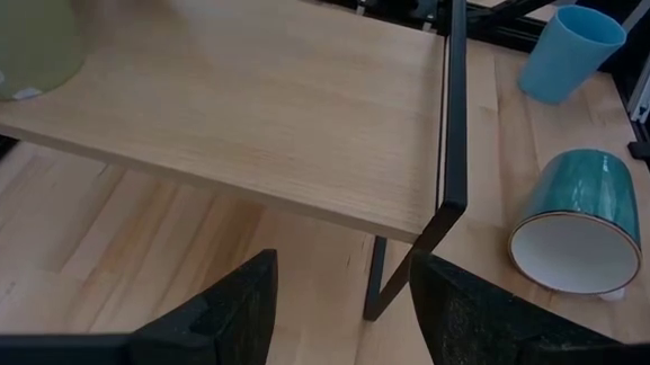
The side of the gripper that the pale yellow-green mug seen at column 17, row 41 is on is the left.
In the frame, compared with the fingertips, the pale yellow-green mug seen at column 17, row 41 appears higher.
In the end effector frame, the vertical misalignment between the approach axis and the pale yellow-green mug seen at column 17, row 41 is 0.07 meters up.
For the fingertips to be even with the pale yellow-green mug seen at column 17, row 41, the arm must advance 0.11 meters.
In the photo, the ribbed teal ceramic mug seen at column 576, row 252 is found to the right of the gripper.
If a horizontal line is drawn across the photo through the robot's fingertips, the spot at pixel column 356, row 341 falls below it.
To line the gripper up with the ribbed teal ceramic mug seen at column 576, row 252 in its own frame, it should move 0.22 meters right and 0.09 meters down.
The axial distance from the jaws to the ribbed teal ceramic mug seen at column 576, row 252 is 0.19 meters.
